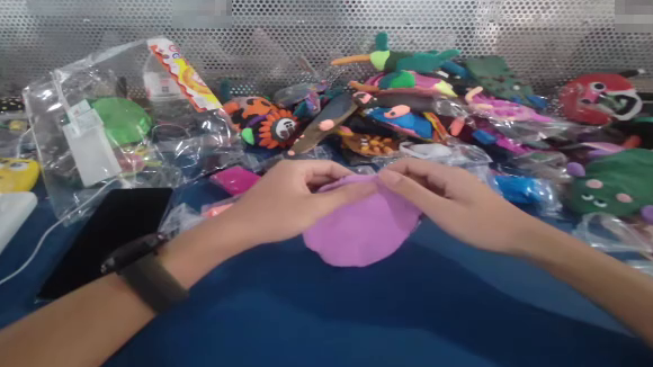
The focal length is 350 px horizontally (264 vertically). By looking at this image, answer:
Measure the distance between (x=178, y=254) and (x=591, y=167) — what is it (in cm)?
49.4

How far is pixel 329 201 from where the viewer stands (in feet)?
1.024

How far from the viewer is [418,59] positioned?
0.545m

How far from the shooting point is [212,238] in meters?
0.268

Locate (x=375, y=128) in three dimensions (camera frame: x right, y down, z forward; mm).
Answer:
(92, -138, 673)

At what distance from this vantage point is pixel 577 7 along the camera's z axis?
0.576 meters

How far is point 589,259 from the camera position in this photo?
28.6 cm

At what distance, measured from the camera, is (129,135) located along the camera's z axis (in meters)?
0.518

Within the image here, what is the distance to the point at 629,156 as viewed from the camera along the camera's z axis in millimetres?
468

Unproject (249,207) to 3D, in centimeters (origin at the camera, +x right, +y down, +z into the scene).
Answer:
(-6.0, 2.4, 28.4)

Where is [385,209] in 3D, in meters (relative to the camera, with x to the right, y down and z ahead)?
(0.050, 0.028, 0.337)

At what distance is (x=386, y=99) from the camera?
0.553 meters

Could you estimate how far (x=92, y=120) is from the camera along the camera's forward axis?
16.41 inches
